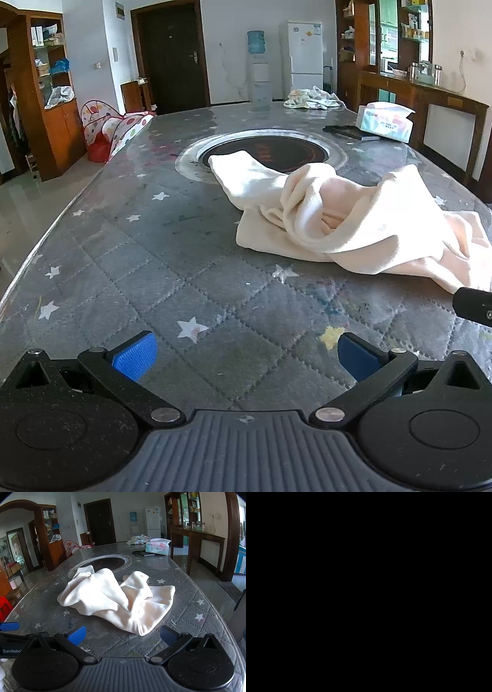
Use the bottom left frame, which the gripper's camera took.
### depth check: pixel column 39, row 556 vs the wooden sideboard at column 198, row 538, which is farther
pixel column 39, row 556

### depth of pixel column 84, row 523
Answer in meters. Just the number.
3.455

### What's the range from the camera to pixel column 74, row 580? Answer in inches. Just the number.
9.7

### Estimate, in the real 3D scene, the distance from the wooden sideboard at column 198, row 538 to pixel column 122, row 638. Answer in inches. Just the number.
69.7

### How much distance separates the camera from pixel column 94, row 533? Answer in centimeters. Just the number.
387.3

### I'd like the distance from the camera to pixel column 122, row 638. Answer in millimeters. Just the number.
190

